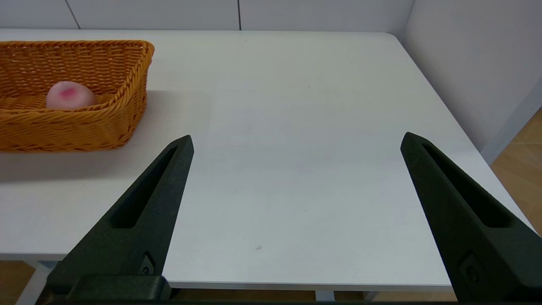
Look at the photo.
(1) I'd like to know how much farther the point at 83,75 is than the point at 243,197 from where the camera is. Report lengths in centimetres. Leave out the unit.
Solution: 11.9
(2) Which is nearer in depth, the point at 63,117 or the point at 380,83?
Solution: point at 63,117
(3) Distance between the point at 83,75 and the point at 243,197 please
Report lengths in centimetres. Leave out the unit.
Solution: 36.1
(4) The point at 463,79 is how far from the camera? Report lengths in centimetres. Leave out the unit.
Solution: 47.1
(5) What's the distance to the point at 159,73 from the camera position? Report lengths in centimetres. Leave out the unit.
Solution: 53.9
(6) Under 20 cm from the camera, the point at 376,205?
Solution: No
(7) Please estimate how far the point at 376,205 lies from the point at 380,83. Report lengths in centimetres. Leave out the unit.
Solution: 29.7
